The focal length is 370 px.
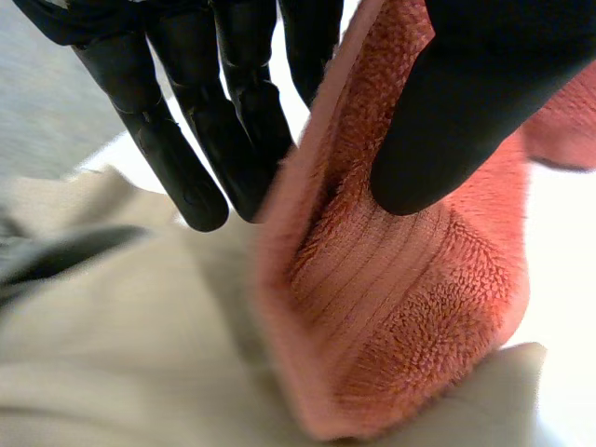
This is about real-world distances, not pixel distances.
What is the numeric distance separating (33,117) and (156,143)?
1.638 ft

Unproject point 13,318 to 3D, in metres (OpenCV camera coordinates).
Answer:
(-0.142, 0.046, 0.181)

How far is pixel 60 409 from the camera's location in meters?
0.150

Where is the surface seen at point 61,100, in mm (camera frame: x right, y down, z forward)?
(-323, -173, 494)

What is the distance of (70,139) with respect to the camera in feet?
1.700

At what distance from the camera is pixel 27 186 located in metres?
0.363

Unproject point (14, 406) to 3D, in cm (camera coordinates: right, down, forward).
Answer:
(-11.9, 7.5, 15.1)

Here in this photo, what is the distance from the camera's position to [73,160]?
0.532 m

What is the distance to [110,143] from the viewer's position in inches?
21.43

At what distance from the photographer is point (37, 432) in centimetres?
14.5

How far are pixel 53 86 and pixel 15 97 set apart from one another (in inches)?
1.84

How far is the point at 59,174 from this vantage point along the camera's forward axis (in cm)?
53.1

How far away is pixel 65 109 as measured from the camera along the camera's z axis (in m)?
0.500

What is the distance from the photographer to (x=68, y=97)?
19.53 inches
